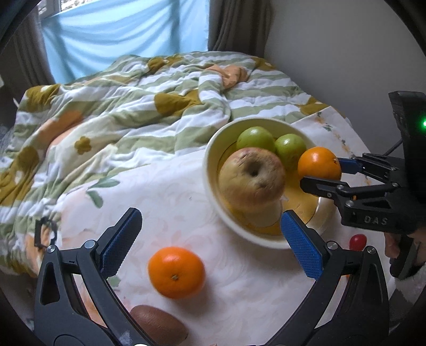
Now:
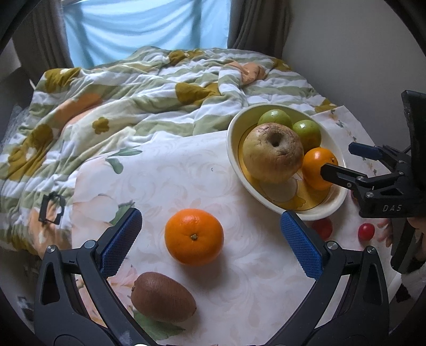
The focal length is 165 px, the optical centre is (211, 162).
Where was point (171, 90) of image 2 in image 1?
[150, 102]
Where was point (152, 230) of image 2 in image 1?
[139, 264]
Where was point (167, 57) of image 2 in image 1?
[146, 66]
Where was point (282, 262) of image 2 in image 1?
[268, 285]
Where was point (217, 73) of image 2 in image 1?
[197, 79]
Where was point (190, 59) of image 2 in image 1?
[169, 66]
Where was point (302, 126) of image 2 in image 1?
[285, 142]
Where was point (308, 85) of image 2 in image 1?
[293, 83]
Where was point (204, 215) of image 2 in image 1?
[183, 253]
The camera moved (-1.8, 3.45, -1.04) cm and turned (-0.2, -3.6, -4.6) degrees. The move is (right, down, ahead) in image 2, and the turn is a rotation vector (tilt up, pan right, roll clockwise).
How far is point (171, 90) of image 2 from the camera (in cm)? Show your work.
Match in image 1: (150, 102)
Lens distortion: too large to triangulate
Depth by eye: about 54.7 cm
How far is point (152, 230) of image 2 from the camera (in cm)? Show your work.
Match in image 1: (139, 264)
Lens distortion: too large to triangulate
Depth by eye: about 16.9 cm
